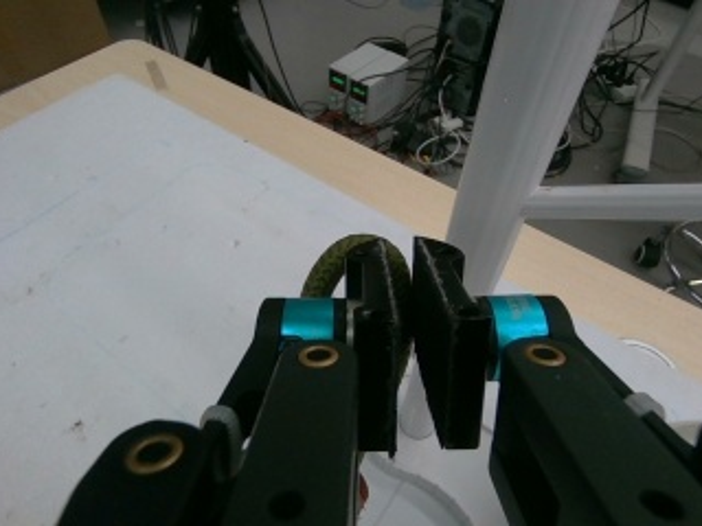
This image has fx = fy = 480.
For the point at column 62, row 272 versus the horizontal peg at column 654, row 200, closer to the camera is the horizontal peg at column 654, row 200.
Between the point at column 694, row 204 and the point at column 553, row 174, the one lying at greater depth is the point at column 553, row 174.
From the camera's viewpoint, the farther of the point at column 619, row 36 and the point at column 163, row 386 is the point at column 619, row 36.
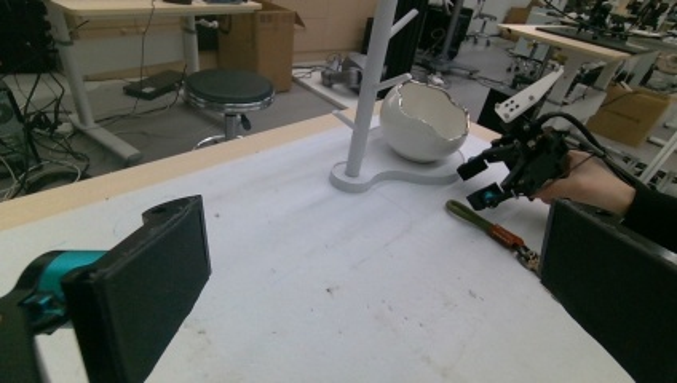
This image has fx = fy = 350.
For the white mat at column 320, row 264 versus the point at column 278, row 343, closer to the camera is the point at column 278, row 343.
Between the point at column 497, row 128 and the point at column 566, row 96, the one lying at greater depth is the point at column 497, row 128.
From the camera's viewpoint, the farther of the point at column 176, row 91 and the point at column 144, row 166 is the point at column 176, row 91.
